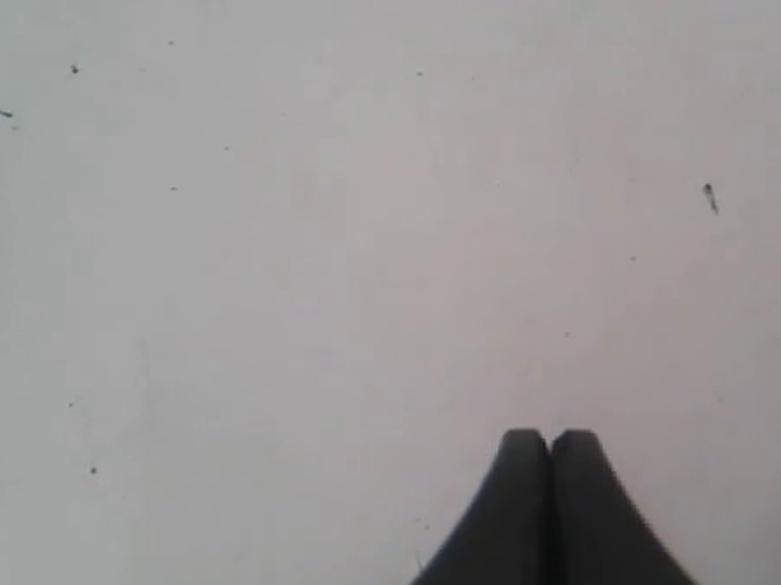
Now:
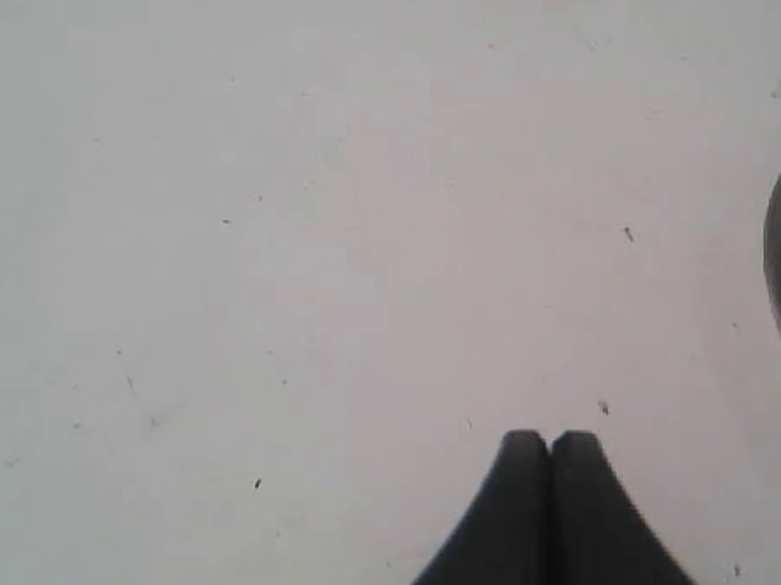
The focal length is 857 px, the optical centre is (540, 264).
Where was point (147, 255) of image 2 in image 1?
out of view
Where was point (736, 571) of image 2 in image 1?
out of view
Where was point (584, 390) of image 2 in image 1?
hidden
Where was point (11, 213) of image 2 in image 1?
out of view
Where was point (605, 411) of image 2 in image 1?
hidden
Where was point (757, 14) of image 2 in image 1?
out of view
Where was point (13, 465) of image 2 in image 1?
out of view
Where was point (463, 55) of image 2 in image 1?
out of view
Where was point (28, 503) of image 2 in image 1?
out of view
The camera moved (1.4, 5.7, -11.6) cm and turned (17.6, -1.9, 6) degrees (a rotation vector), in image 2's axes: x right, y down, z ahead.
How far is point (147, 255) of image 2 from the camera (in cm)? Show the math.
Match in image 1: out of view, so can't triangulate
Estimated depth ≈ 28.5 cm
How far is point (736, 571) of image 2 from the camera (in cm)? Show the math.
Match in image 1: out of view, so can't triangulate
Estimated depth ≈ 22.6 cm
